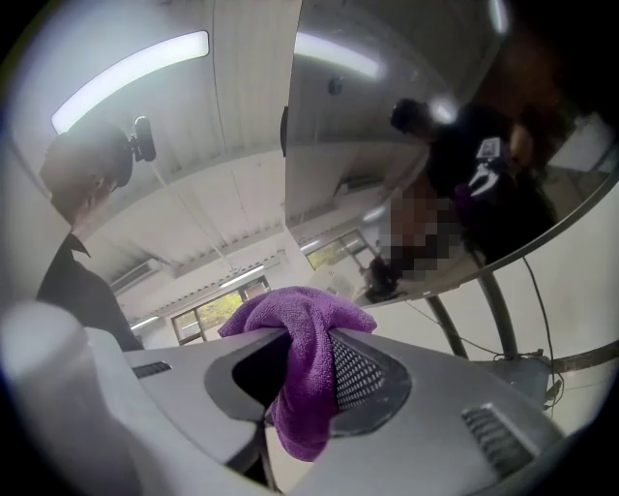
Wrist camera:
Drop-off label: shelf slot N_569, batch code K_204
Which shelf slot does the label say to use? Slot N_569
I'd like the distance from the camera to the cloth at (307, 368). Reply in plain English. The depth is 8.7 cm.
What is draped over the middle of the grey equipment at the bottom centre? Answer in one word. Cloth
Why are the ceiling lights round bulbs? They aren't round bulbs; the ceiling lights are long, bright strips.
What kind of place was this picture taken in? It is an indoor room with a pale ceiling, long strip lights and windows.
